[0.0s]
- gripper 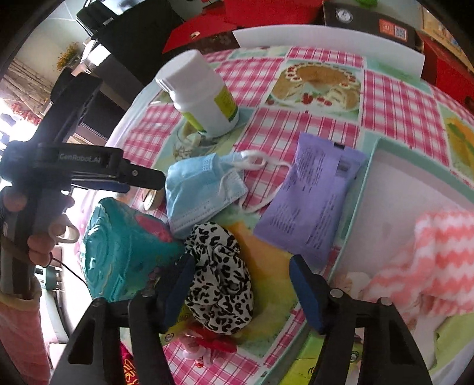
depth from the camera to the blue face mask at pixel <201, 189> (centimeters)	16.1
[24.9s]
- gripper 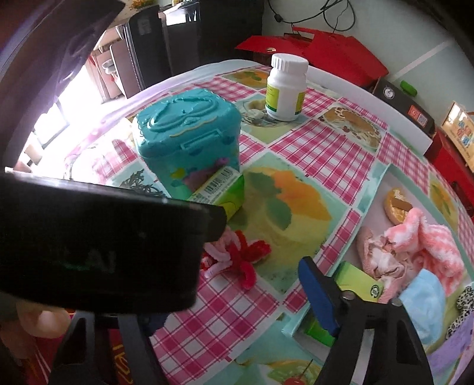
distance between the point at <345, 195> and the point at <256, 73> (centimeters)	37.0
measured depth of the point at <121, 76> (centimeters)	55.4
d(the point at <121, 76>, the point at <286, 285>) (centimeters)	101.5
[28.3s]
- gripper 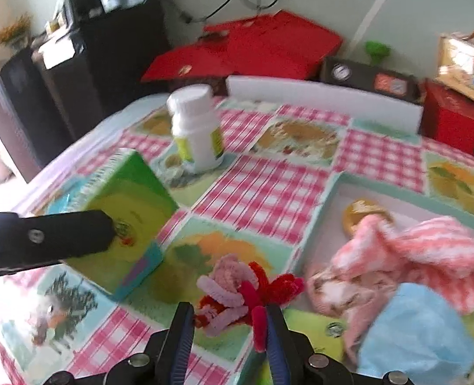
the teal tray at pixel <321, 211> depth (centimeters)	22.8
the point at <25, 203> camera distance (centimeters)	35.5
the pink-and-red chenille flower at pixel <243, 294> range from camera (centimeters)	11.3
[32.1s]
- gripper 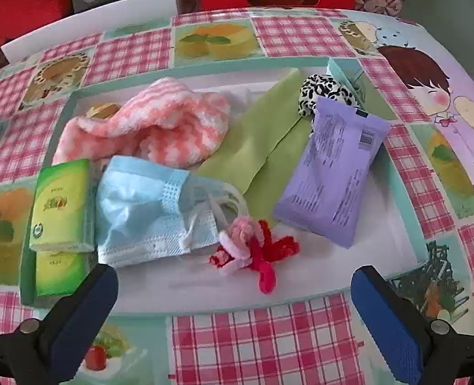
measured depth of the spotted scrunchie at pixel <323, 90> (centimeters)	22.4
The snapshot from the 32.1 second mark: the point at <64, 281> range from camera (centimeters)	16.1
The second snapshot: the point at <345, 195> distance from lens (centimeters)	17.8
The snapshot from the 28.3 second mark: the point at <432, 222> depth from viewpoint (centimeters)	17.5
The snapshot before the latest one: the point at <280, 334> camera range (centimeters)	8.6
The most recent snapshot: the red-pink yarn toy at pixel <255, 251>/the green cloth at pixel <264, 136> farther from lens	green cloth
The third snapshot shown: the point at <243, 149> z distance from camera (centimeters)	37.3
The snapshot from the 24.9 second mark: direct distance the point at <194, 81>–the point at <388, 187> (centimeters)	42.1
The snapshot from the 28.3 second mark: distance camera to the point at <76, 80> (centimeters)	73.2
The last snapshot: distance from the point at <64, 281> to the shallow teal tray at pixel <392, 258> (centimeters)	23.6
